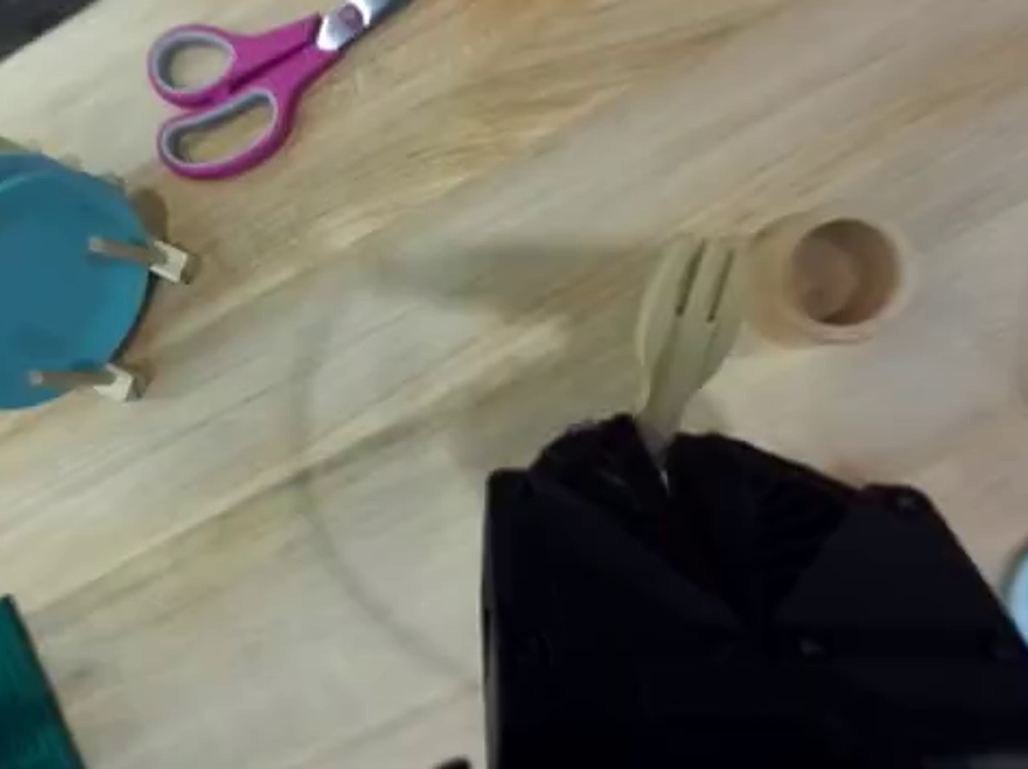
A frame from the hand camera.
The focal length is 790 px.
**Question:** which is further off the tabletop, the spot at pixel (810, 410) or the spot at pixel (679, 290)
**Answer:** Of the spot at pixel (810, 410) and the spot at pixel (679, 290), the spot at pixel (679, 290) is higher.

